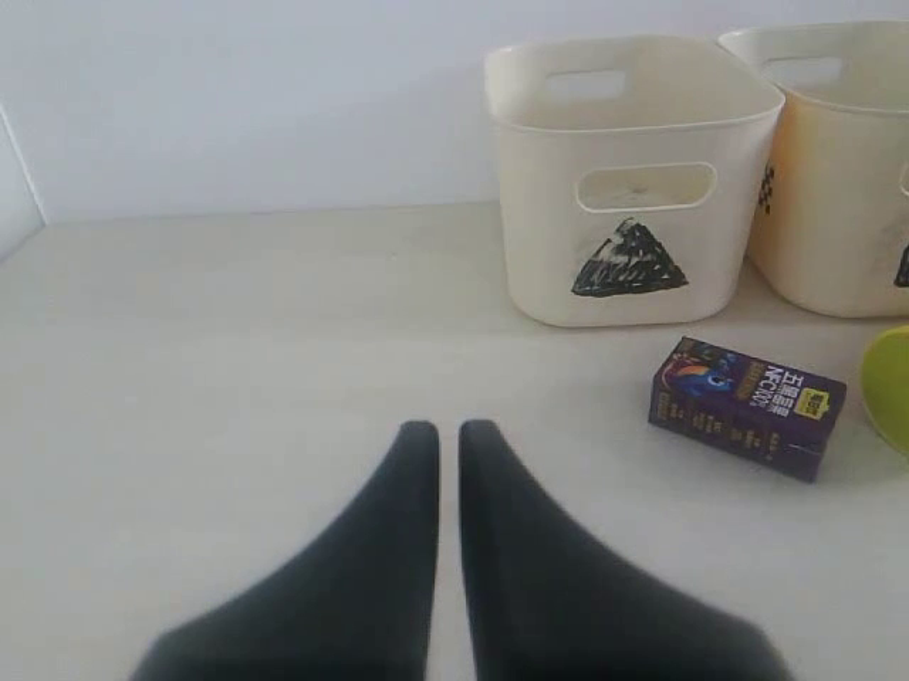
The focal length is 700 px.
Input: What's the minimum gripper opening that fits around the dark purple carton at (769, 412) (inches)?
Output: 2.2 inches
Input: Along the viewing direction, how far away is the dark purple carton at (769, 412) (inches)?
Output: 14.0 inches
